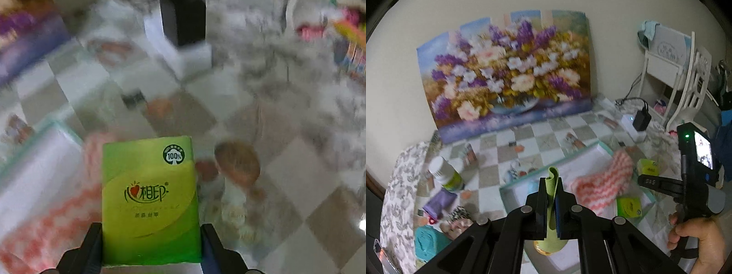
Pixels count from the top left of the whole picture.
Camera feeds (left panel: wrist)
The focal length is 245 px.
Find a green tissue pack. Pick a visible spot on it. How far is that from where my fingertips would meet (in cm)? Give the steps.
Where the fingertips would meet: pixel (150, 231), depth ≈ 12.9 cm
Green tissue pack: pixel (151, 198), depth ≈ 11.3 cm
Ahead = object depth - fingertip depth = 11.3 - 12.9 = -1.6 cm
Right of the fingertips ≈ 0.0 cm
Down from the fingertips ≈ -2.0 cm
Straight-line distance = √(ahead² + right² + down²) = √((-1.6)² + 0.0² + (-2.0)²) = 2.6 cm
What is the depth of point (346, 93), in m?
0.24
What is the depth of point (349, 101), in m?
0.23
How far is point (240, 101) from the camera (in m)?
0.26
